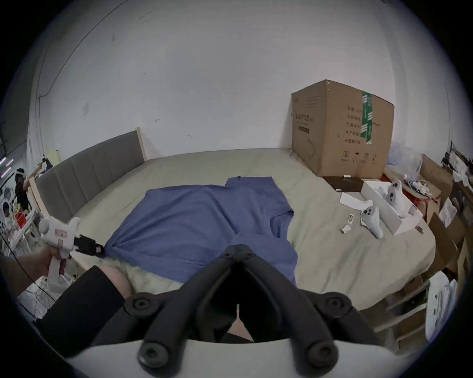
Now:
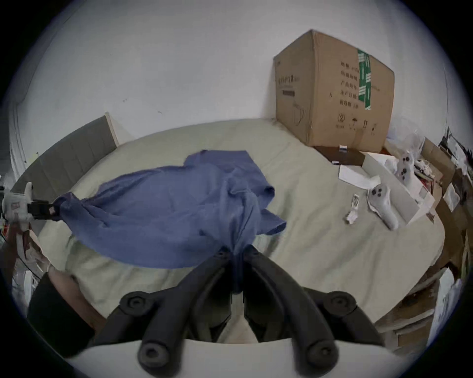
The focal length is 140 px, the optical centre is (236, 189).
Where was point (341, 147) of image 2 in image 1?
[345, 176]
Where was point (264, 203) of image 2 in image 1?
[287, 219]
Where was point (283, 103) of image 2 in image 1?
[299, 137]
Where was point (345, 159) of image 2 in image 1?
[347, 186]
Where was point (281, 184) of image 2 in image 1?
[298, 207]
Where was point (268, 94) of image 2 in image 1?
[286, 126]
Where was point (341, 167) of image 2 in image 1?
[343, 194]
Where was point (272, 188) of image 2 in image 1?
[292, 211]
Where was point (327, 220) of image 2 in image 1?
[328, 231]
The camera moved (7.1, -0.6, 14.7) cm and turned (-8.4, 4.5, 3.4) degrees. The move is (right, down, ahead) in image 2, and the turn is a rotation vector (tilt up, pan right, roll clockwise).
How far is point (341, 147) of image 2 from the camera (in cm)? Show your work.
Same point in image 1: (345, 176)
Lens distortion: too large to triangulate
Depth by eye ≈ 50.7 cm
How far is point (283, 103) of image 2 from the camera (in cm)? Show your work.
Same point in image 1: (299, 137)
Lens distortion: too large to triangulate
Depth by eye ≈ 75.3 cm
